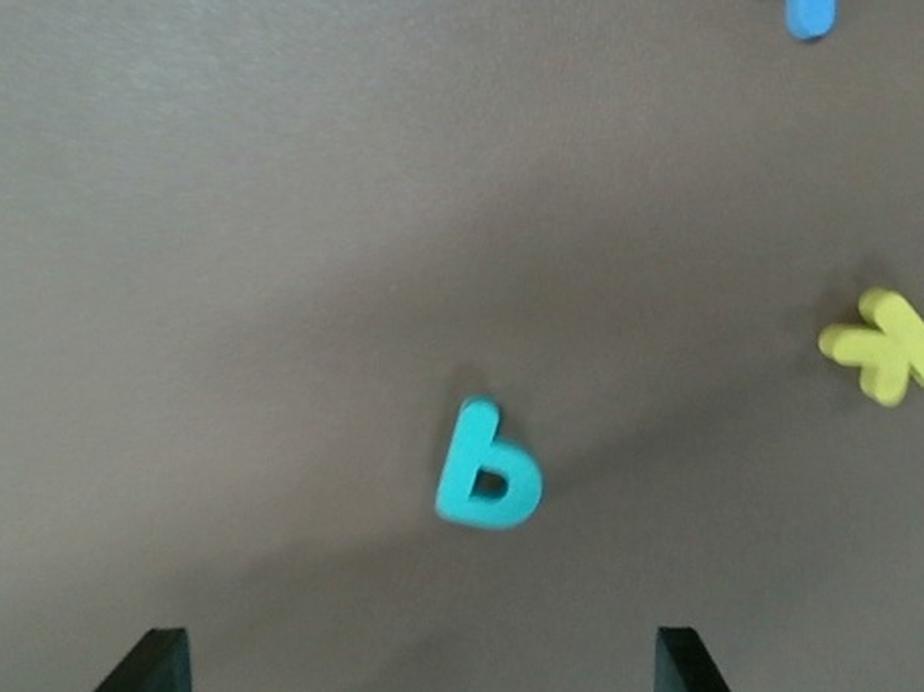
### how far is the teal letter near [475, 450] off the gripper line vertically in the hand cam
1.3 inches up

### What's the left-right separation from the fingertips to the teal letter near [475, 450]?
0.4 inches right

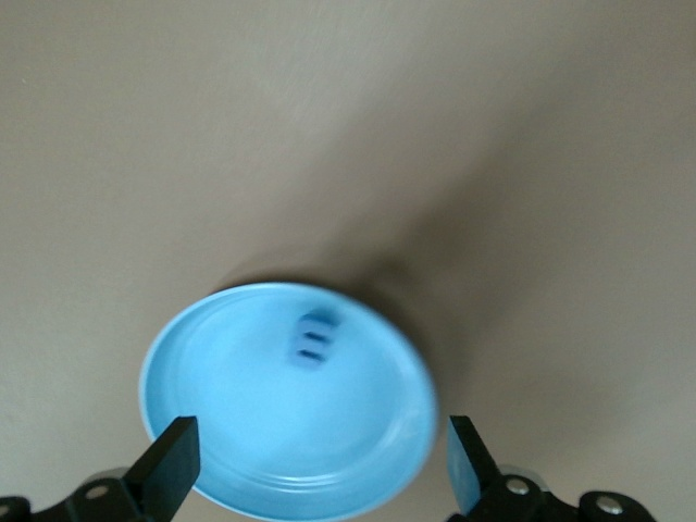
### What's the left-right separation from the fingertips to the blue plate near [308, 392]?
0.8 inches left

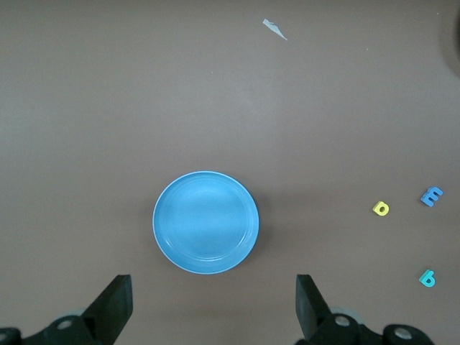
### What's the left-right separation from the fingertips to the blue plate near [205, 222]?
1.7 inches left

